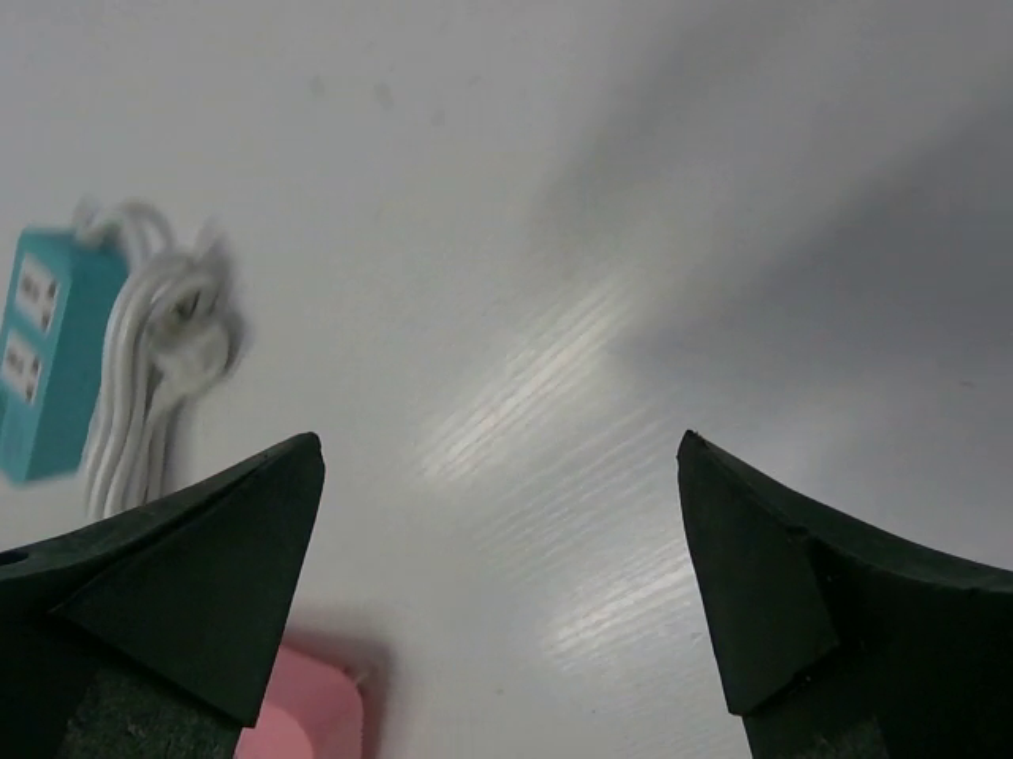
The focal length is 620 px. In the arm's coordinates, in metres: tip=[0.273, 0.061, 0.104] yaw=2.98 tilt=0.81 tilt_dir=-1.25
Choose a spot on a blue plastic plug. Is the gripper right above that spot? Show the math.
Blue plastic plug: at (65, 283)
Where the gripper would land: (621, 384)
Gap right in the picture ≈ -0.291 m
Gap up in the picture ≈ 0.036 m
Picture right, in the arm's axes = (cos(yaw), sin(yaw)) = (cos(2.98), sin(2.98)) = (-0.987, 0.161)
Picture up, in the arm's axes = (-sin(yaw), cos(yaw)) = (-0.161, -0.987)
Move = gap right × picture right + gap up × picture up = -0.291 × (-0.987, 0.161) + 0.036 × (-0.161, -0.987) = (0.281, -0.082) m
Goal = tip + move = (0.273, 0.061) + (0.281, -0.082) = (0.554, -0.021) m
Distance to move = √(0.281² + (-0.082)²) = 0.293 m
Lined up (within 0.02 m)? 0.293 ≥ 0.02, so no
